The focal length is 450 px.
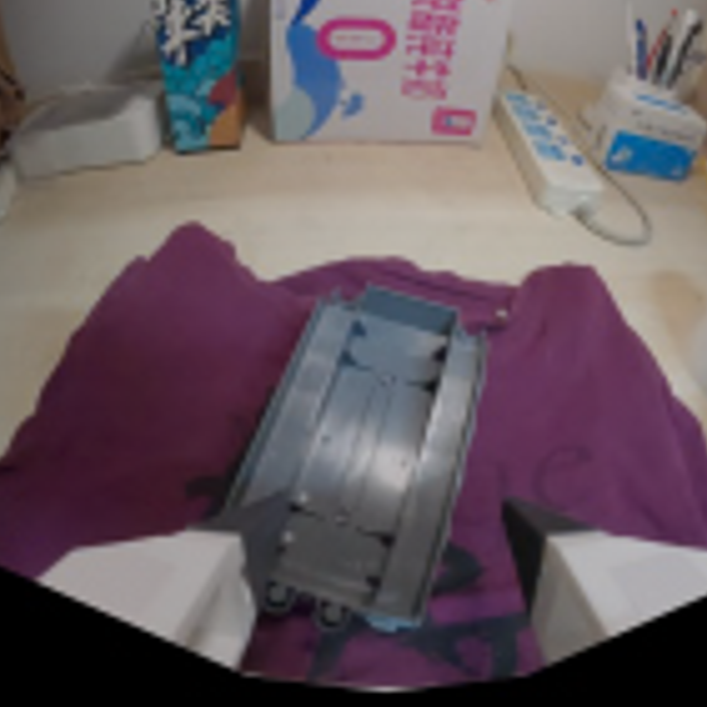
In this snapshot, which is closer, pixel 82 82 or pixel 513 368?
pixel 513 368

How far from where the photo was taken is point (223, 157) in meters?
0.391

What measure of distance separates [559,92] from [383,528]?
2.014ft

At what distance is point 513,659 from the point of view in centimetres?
16.4

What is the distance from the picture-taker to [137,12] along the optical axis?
0.390 metres

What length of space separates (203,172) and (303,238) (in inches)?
5.62

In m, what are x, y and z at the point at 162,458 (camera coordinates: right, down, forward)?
(-0.104, 0.060, 0.220)

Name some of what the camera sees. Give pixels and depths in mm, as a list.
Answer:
- pale wooden table [328, 188]: 365 mm
- blue carton [198, 37]: 290 mm
- white power strip [554, 147]: 370 mm
- purple cloth [112, 398]: 229 mm
- pen holder [654, 112]: 342 mm
- grey metallic tray [363, 443]: 220 mm

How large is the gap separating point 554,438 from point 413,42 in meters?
0.342

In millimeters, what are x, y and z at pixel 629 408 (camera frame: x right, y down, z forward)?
(170, 40, 234)

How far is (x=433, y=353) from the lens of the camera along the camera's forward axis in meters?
0.249

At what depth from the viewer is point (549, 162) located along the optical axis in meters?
0.353

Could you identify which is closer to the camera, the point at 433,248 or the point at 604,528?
the point at 604,528

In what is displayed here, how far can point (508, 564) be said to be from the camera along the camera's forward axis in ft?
0.636

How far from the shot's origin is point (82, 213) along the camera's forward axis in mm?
344

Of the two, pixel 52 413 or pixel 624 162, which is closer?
pixel 52 413

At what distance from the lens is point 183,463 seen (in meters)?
0.220

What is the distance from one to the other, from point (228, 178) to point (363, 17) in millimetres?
191
